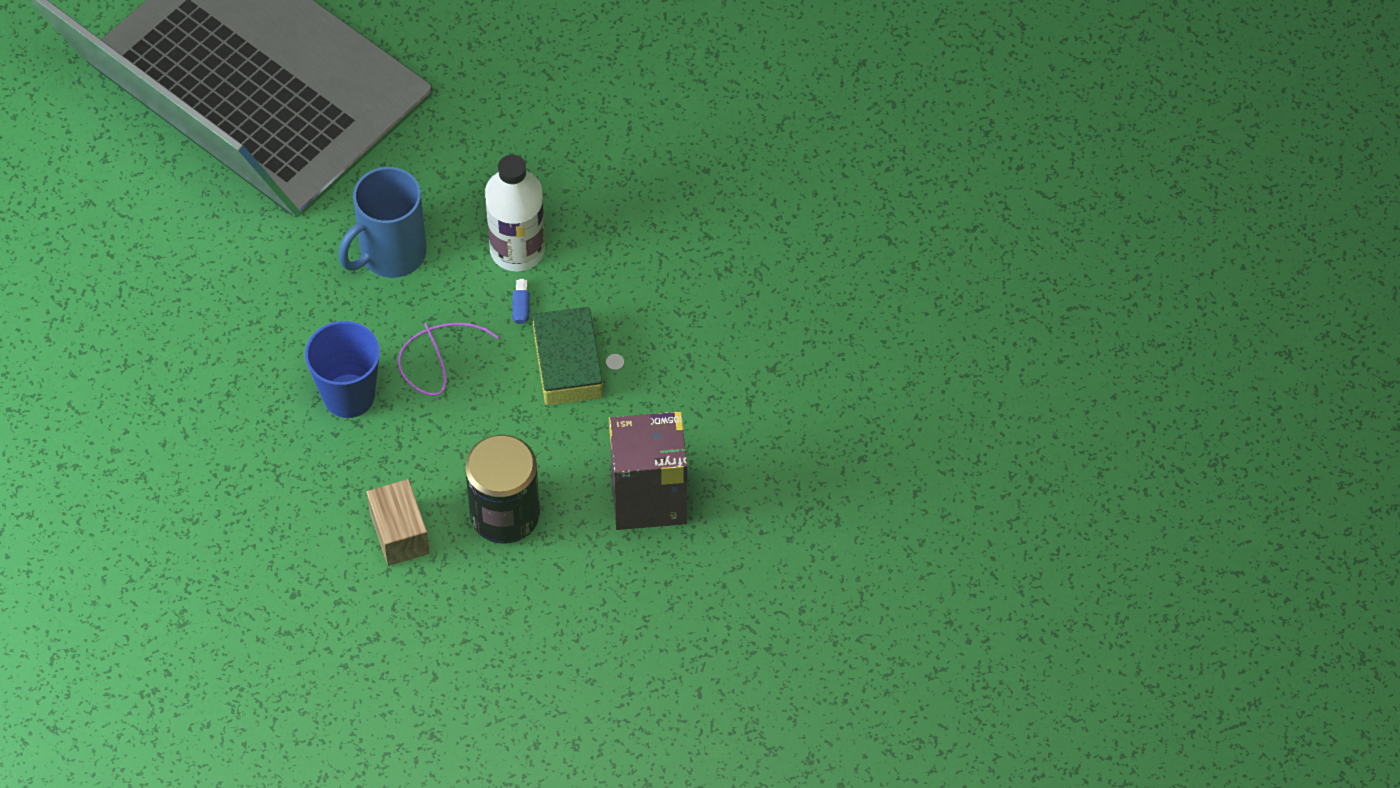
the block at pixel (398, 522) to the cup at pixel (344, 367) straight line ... 0.2 m.
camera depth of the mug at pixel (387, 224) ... 3.8 m.
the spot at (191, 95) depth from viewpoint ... 4.0 m.
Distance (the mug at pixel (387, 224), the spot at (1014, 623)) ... 0.8 m.
